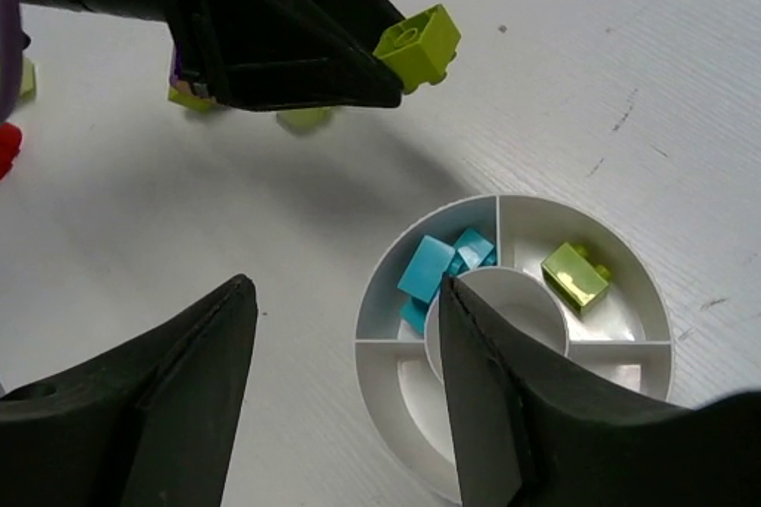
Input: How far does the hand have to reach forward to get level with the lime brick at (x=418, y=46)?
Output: 13.4 cm.
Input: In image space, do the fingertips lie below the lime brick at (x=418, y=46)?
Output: Yes.
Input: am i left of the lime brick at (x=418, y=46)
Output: Yes.
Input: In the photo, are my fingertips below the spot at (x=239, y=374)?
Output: No.
